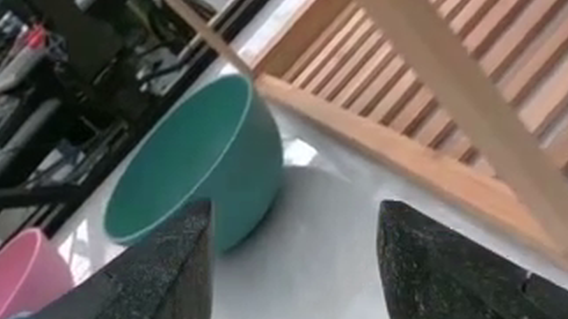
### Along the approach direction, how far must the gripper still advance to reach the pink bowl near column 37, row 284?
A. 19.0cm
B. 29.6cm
B

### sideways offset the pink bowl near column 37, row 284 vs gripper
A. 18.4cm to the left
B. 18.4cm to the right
A

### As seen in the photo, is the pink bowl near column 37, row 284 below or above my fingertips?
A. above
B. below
B

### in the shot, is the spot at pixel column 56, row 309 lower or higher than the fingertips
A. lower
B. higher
A

